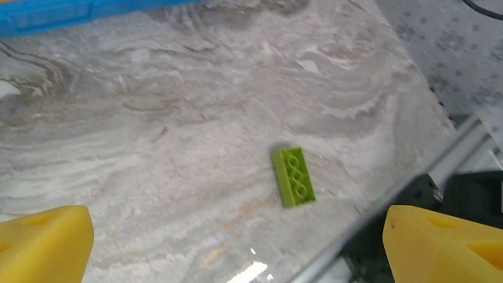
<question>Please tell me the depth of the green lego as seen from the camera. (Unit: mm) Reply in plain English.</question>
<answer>Roughly 384mm.</answer>
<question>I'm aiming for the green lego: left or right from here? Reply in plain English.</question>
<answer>Going by the photo, right.</answer>
